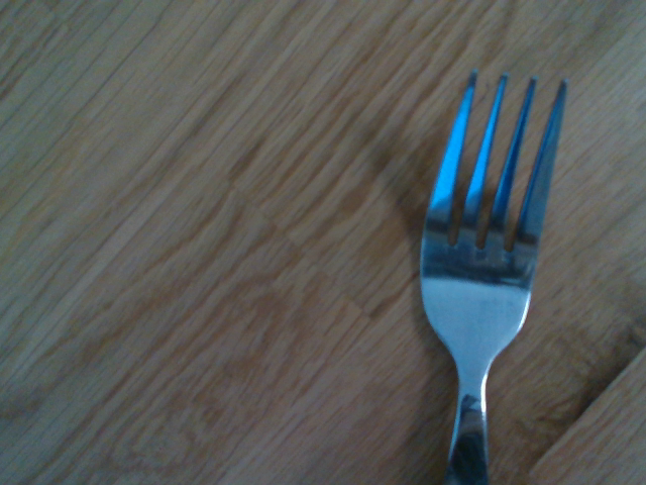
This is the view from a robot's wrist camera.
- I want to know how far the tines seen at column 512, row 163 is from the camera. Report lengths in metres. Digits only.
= 0.151
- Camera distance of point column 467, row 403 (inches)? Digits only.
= 5.6
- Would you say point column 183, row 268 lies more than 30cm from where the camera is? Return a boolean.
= false
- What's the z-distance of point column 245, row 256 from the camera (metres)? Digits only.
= 0.149
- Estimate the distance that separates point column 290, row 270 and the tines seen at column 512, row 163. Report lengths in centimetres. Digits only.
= 6.0
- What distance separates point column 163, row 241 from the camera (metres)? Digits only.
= 0.148
